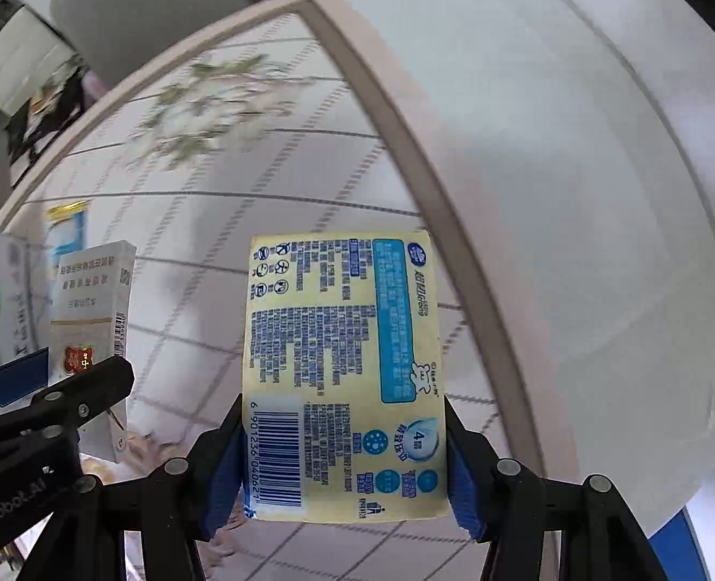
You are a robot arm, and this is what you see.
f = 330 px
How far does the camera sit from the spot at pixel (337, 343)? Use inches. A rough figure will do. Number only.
4
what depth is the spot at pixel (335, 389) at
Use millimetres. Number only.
88
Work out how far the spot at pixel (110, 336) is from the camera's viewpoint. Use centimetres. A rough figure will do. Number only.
10
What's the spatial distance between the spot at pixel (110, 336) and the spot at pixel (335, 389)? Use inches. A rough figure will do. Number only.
3
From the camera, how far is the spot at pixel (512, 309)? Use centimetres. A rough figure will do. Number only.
21
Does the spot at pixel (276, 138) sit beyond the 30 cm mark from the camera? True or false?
false
